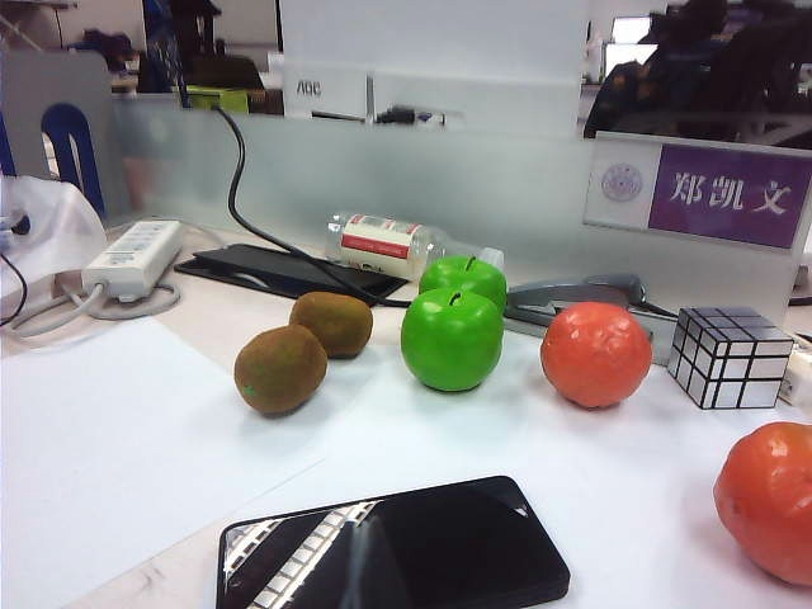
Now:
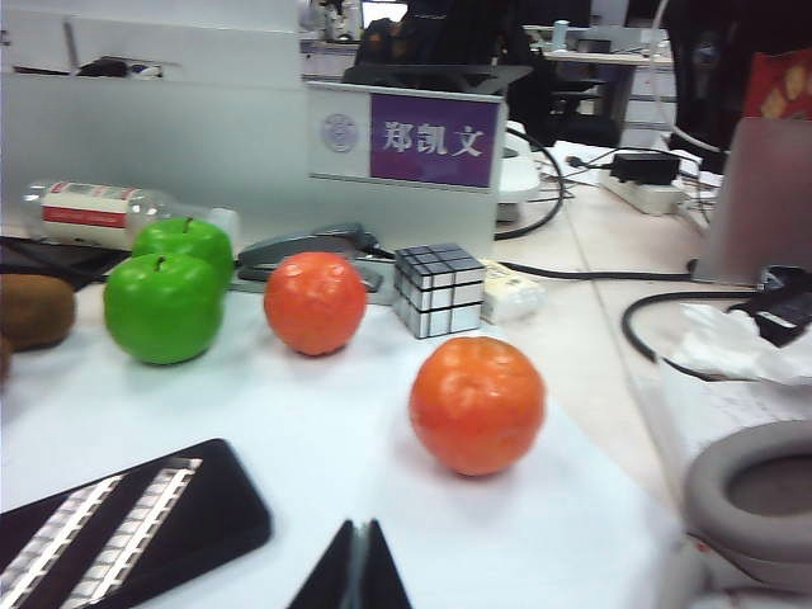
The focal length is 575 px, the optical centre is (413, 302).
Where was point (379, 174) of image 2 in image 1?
[660, 226]
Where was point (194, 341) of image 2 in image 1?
[475, 375]
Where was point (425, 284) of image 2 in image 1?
[719, 351]
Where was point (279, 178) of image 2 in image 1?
[550, 223]
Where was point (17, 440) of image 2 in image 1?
[329, 440]
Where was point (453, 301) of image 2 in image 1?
[749, 373]
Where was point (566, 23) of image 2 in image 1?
out of view
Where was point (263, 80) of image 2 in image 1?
[539, 128]
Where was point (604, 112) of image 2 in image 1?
out of view
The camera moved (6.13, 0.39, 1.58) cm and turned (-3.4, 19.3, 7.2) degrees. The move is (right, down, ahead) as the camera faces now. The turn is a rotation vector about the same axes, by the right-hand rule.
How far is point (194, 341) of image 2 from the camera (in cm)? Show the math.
In image 1: (475, 375)
Lens distortion: small
Without the rotation = (475, 375) rotated by (3.4, -19.3, -7.2) degrees = (286, 345)
Parallax in x = 286 - 194 = 92 px
Pixels from centre = 286 - 413 = -127 px
Depth = (focal length × move right - pixels from centre × move ahead) / parallax = (575 × 6.13 - (-127) × 1.58) / 92 = (3524.75 - (-200.66)) / 92 = 3725.41 / 92 = 40.5 cm
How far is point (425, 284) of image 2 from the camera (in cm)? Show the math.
In image 1: (719, 351)
Lens distortion: small
Without the rotation = (719, 351) rotated by (3.4, -19.3, -7.2) degrees = (502, 290)
Parallax in x = 502 - 425 = 77 px
Pixels from centre = 502 - 413 = 89 px
Depth = (focal length × move right - pixels from centre × move ahead) / parallax = (575 × 6.13 - 89 × 1.58) / 77 = (3524.75 - 140.62) / 77 = 3384.13 / 77 = 43.9 cm
